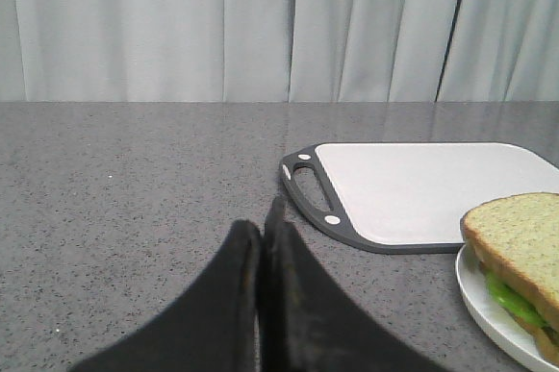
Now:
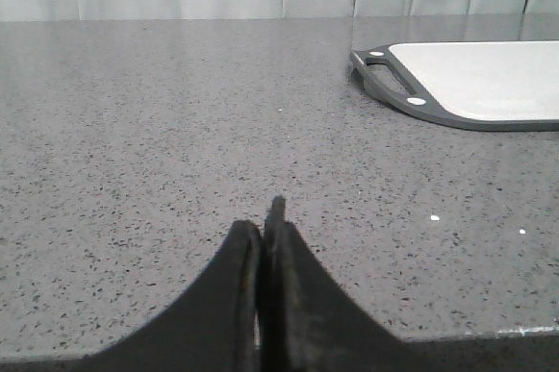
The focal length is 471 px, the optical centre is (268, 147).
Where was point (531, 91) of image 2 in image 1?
[427, 208]
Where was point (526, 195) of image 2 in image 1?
[410, 330]
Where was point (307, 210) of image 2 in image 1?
hidden
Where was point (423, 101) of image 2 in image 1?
[338, 220]
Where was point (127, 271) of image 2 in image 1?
out of view
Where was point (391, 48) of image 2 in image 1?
[317, 150]
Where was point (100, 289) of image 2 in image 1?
out of view
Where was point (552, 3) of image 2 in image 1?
[460, 93]
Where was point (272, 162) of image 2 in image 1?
hidden
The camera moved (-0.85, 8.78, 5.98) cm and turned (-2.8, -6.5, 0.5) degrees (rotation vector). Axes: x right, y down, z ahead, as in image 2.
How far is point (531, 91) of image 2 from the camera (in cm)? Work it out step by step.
Same point in image 1: (427, 208)
Lens distortion: small
Without the rotation = (427, 208) rotated by (2.8, 6.5, -0.5) degrees = (489, 185)
Shift in y = 185 - 91 = 94 px
Pixels from centre = 185 - 147 = 38 px
Depth = (focal length * move down - pixels from centre * move ahead) / shift = (471 * 8.78 - 38 * 5.98) / 94 = (4135.38 - 227.24) / 94 = 3908.14 / 94 = 41.6 cm
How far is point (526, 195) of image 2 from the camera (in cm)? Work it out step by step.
Same point in image 1: (410, 330)
Lens distortion: small
Without the rotation = (410, 330) rotated by (2.8, 6.5, -0.5) degrees = (469, 309)
Shift in y = 309 - 195 = 114 px
Pixels from centre = 309 - 147 = 162 px
Depth = (focal length * move down - pixels from centre * move ahead) / shift = (471 * 8.78 - 162 * 5.98) / 114 = (4135.38 - 968.76) / 114 = 3166.62 / 114 = 27.8 cm
